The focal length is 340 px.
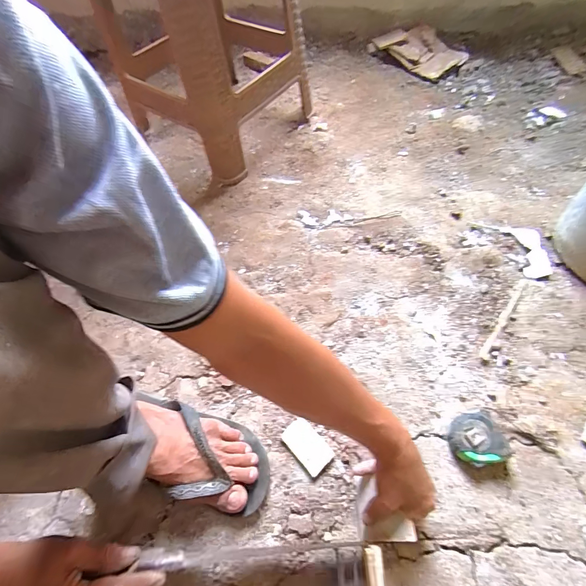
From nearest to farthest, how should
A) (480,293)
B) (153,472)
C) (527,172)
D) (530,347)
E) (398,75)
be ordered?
(153,472)
(530,347)
(480,293)
(527,172)
(398,75)

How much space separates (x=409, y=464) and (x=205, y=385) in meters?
0.326

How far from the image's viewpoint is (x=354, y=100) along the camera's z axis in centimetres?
99.3

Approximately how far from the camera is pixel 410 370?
0.570 meters

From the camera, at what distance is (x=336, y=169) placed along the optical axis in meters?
0.831

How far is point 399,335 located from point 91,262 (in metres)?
0.523

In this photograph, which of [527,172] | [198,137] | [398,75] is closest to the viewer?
[198,137]

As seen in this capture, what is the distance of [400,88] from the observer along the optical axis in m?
1.043

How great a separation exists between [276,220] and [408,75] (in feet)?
2.492

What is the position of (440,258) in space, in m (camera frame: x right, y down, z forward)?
(0.298, -0.070, 0.679)

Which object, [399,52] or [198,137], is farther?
[399,52]

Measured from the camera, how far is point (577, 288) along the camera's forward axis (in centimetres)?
63.7

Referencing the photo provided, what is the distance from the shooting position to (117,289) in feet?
0.607

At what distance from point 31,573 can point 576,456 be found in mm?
676

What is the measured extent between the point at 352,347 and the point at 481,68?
1.067 metres

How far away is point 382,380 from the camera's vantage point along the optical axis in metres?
0.556

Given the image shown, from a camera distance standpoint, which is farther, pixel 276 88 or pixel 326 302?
pixel 276 88

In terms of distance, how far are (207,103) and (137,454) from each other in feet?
2.134

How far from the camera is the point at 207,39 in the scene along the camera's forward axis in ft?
1.911

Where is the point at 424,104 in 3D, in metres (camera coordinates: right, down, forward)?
(0.389, -0.556, 0.993)

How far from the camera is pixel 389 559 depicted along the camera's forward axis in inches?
17.04

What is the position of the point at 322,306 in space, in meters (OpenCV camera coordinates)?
(0.054, 0.025, 0.626)

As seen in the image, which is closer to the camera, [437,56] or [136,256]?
[136,256]
